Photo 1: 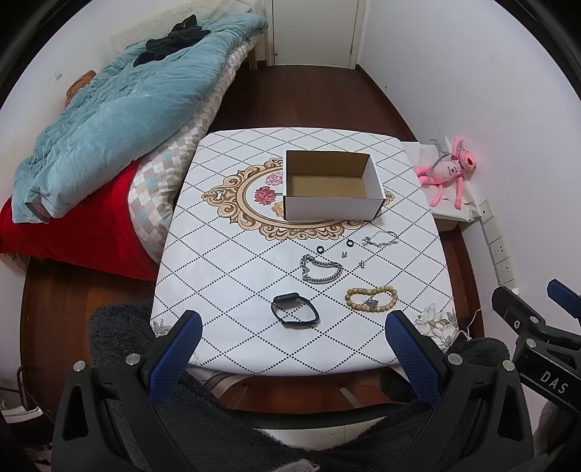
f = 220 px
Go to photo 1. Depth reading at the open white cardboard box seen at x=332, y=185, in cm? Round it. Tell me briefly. It's roughly 46 centimeters from the lens.
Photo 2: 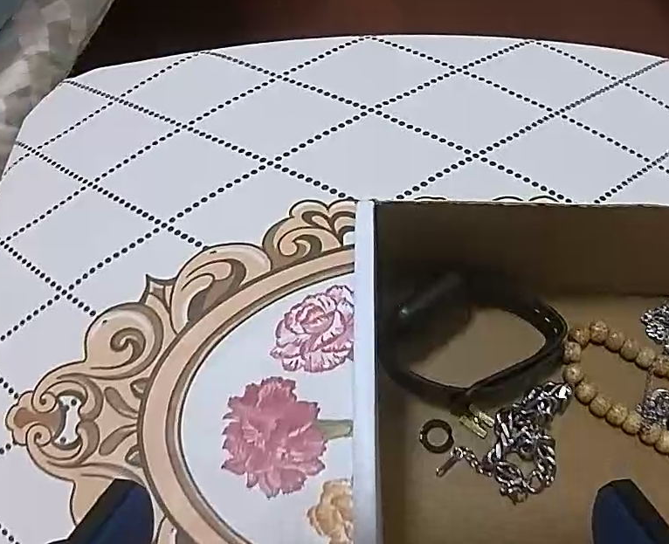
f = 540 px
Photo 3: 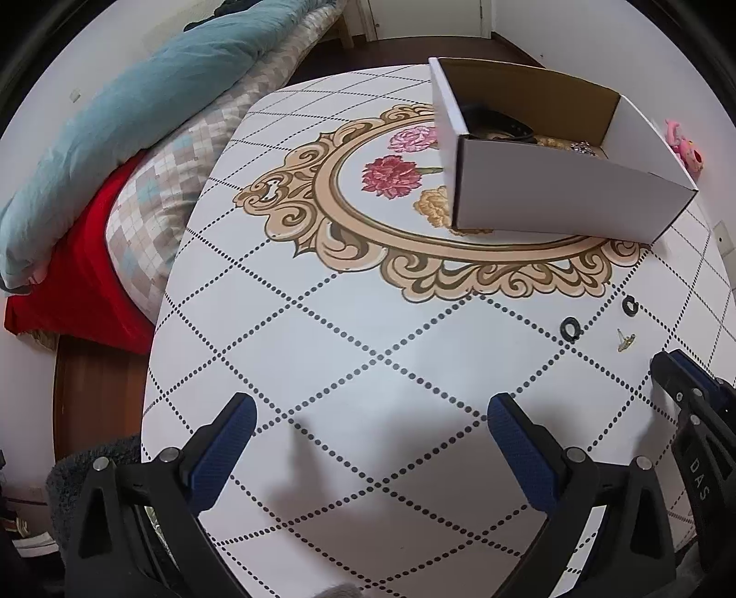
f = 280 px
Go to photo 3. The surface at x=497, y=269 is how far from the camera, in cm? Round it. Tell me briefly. Looks like 15 centimeters.
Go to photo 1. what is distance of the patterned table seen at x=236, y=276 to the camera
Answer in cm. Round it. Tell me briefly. Roughly 37 centimeters.
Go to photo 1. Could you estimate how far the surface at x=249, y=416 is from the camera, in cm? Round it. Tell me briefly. 30 centimeters.
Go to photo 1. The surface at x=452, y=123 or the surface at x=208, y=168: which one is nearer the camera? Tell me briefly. The surface at x=208, y=168 is closest.
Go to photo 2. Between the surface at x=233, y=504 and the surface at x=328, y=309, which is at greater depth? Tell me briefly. The surface at x=328, y=309 is further.
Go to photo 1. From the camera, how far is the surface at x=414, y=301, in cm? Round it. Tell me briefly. 36 centimeters, roughly.
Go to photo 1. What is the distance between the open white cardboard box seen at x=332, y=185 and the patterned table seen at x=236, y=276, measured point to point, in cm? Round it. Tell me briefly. My estimate is 27 centimeters.
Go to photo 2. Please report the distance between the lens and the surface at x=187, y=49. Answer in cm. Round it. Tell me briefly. It's about 102 centimeters away.
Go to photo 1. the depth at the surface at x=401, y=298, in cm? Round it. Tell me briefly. 36 centimeters, roughly.
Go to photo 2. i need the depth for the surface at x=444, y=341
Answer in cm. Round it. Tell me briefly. It's roughly 22 centimeters from the lens.
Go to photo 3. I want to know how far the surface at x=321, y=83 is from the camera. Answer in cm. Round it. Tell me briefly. I'd say 28 centimeters.
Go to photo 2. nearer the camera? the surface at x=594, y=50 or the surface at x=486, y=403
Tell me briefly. The surface at x=486, y=403 sits closer.
